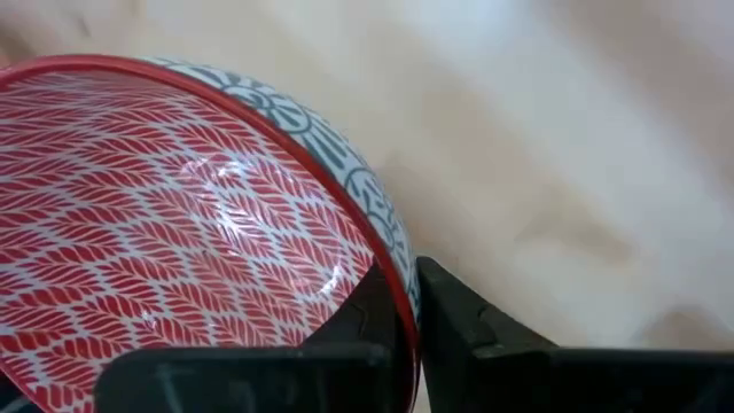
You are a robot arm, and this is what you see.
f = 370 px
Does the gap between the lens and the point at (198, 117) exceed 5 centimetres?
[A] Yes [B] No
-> [A] Yes
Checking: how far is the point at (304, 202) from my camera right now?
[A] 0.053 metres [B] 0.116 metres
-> [B] 0.116 metres
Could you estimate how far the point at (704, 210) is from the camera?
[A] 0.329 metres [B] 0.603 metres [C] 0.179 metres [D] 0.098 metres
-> [C] 0.179 metres
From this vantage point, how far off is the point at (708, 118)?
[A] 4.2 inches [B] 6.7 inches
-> [B] 6.7 inches
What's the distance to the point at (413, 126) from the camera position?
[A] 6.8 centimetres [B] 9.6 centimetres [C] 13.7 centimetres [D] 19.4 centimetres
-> [D] 19.4 centimetres
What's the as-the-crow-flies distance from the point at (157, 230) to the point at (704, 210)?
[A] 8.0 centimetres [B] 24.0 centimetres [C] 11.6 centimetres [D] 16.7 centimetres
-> [B] 24.0 centimetres
